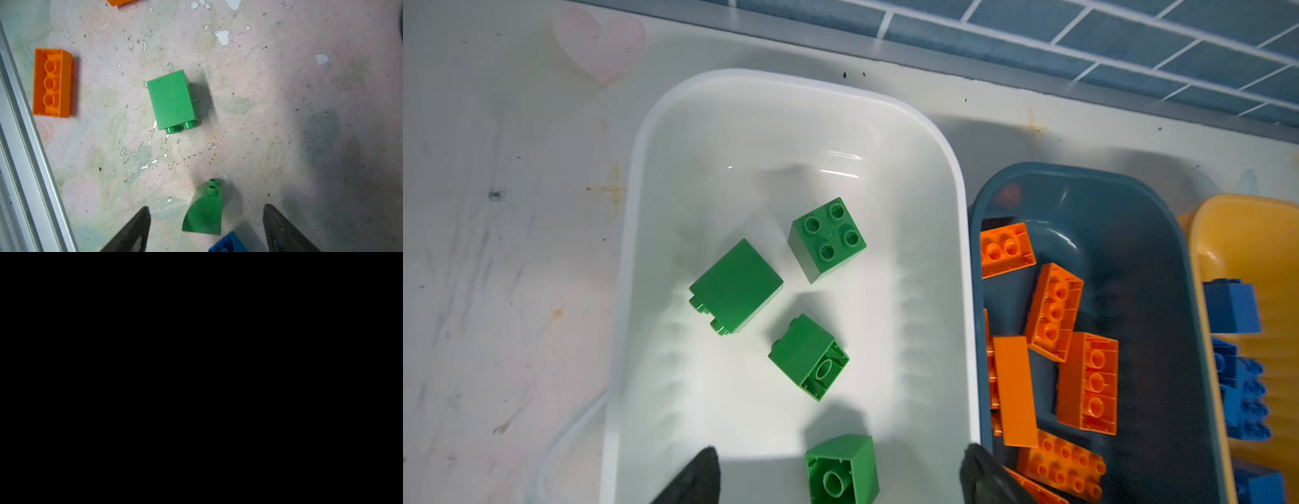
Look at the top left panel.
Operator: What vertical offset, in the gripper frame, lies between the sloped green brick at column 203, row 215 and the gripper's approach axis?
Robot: That's 1.9 cm down, gripper frame.
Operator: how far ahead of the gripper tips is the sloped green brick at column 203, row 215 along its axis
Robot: The sloped green brick at column 203, row 215 is 1.0 cm ahead.
